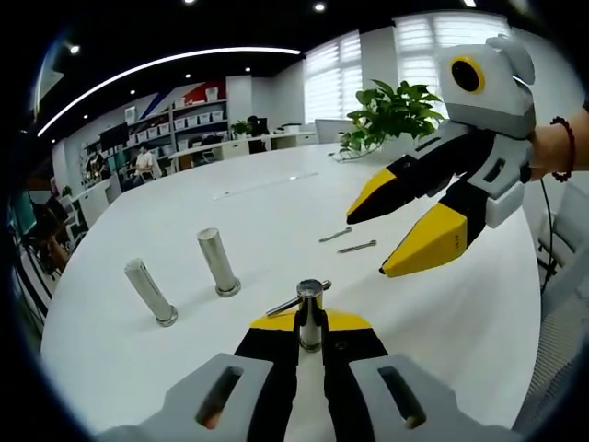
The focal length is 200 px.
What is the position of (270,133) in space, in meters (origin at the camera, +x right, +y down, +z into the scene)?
(-0.737, -1.856, 3.631)

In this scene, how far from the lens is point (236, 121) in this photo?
14.887 feet

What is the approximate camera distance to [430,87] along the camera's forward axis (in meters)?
1.58

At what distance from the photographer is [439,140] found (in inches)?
4.41

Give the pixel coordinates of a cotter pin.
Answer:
(281, 306)

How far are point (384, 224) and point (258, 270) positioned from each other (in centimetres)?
19.0

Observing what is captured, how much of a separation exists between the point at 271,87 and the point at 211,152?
286.7 centimetres

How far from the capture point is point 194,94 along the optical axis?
375.5 centimetres

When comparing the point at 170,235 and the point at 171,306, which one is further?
the point at 170,235

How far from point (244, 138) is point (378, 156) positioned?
2788 mm

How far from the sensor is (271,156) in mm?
880

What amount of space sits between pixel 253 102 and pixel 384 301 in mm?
5959

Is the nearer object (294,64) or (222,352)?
(222,352)

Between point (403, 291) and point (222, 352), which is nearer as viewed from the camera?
point (222, 352)

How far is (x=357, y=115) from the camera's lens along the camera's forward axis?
688 millimetres

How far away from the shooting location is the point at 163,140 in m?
3.66

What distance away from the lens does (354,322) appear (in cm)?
8.6

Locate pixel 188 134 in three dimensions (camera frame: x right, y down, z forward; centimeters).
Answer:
(-303.2, -229.0, 396.0)
